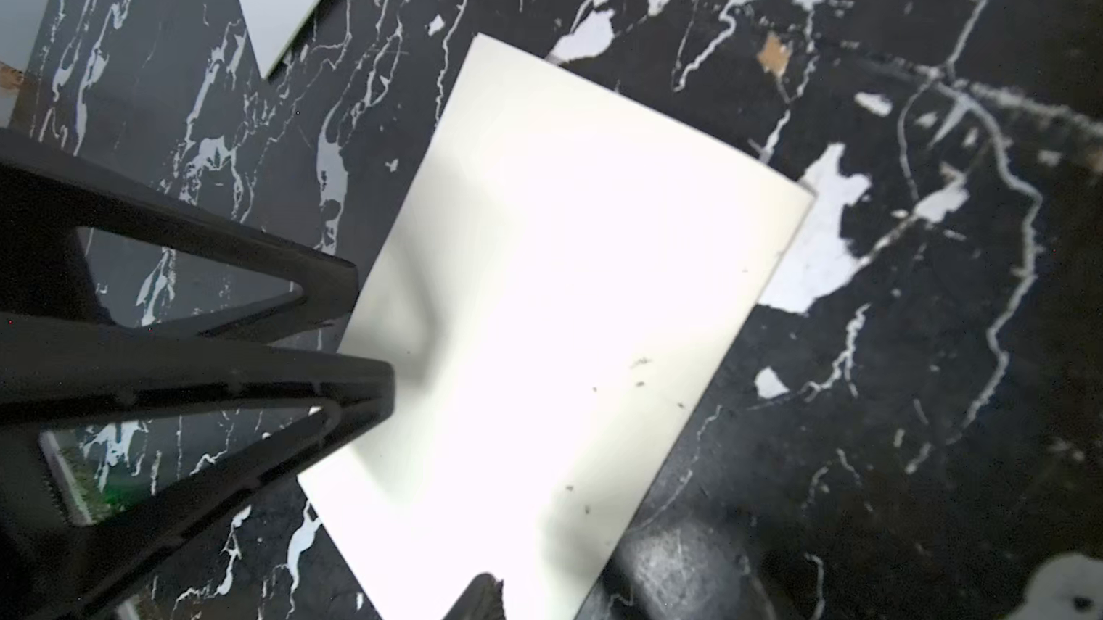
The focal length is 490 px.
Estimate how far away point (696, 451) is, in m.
0.105
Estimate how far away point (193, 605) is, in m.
0.176
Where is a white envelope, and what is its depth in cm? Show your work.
Pixel: (588, 241)
Edge pixels: (372, 602), (649, 110)
Apparent span = sqrt((649 - 372)**2 + (602 - 110)**2) = 565 px
Actual span ~ 14.7 cm
Depth = focal length * actual span / apparent span = 490 * 14.7 / 565 = 12.7 cm
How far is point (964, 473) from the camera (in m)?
0.085
